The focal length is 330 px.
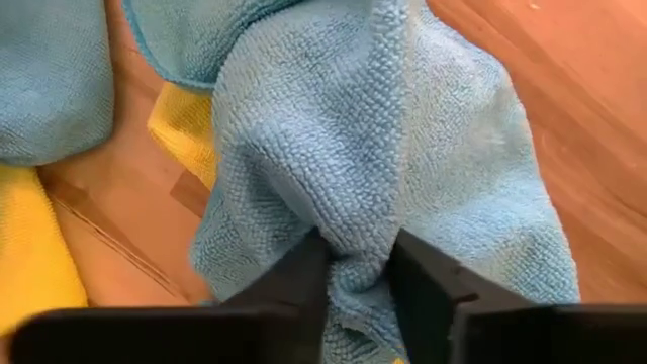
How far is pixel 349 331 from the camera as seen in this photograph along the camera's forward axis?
97 millimetres

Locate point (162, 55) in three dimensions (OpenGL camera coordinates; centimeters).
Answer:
(-6.9, 5.3, -13.4)

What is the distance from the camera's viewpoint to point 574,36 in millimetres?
161

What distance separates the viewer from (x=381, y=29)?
9.3 cm

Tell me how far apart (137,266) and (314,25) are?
17.5 centimetres

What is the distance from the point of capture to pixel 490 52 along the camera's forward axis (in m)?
0.17

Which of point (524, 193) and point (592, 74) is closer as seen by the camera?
point (524, 193)

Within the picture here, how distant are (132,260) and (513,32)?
24.5 centimetres

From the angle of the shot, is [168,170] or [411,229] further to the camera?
[168,170]

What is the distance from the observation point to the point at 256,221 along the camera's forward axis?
0.11 metres

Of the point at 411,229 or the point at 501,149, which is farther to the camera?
the point at 501,149

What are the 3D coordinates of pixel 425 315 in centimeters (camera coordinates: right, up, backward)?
(2.1, -2.9, -7.2)

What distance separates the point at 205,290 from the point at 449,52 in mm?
182

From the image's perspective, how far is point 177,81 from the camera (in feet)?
0.43

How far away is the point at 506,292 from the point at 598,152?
15.7cm

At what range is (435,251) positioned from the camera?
3.26 inches

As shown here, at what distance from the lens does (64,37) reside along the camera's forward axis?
0.529 ft
